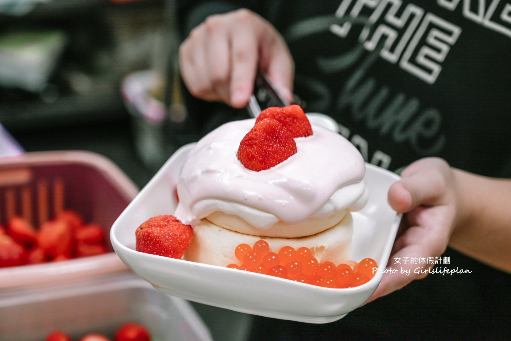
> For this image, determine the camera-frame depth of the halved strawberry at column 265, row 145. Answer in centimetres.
38.8 cm
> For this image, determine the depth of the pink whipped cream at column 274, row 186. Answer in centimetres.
38.5 cm
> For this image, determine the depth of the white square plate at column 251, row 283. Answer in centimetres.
36.0 cm
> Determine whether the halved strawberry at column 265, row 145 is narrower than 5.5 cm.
yes
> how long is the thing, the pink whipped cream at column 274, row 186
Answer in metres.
0.108 m
